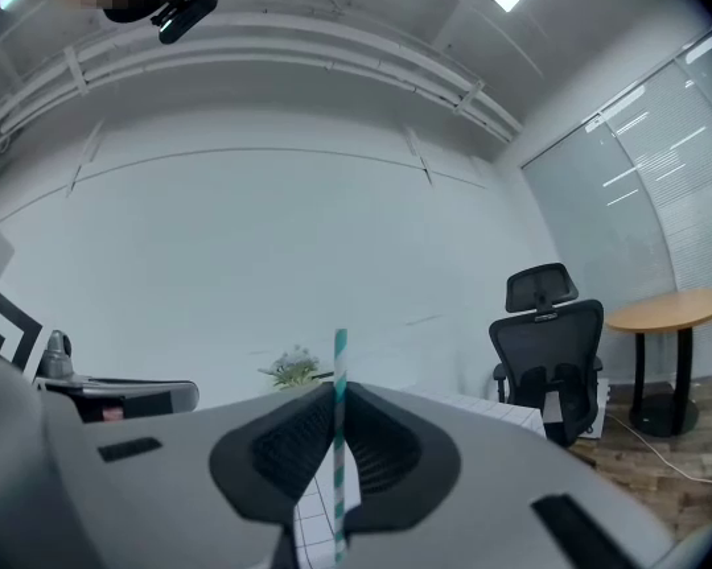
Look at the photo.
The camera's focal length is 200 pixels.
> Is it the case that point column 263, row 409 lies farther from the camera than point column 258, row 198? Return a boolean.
false
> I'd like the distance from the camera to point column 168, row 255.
That's 26.9 inches.
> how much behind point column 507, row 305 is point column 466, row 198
Approximately 28.4 inches.
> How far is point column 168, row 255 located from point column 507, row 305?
Roughly 64.8 inches in a straight line.
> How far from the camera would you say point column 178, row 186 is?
It's roughly 29.8 inches from the lens.
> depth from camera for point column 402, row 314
Depth: 41.3 inches.
